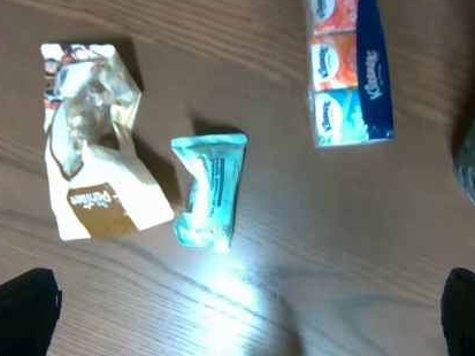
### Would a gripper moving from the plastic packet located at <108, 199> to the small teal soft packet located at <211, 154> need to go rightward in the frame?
yes

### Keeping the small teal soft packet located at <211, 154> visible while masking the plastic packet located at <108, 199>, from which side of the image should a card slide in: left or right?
left

